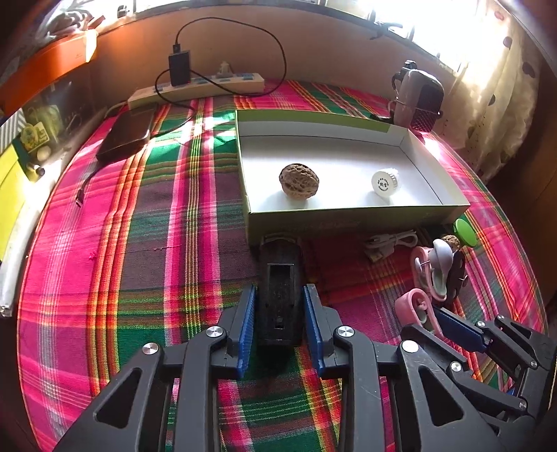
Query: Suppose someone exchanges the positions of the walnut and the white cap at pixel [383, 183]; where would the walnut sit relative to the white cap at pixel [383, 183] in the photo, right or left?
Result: right
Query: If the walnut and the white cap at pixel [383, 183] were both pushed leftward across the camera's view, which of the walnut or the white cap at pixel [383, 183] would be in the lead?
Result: the walnut
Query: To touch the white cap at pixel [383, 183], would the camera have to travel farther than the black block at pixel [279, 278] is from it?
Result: yes
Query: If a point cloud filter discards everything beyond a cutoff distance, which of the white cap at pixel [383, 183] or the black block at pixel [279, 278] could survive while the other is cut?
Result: the black block
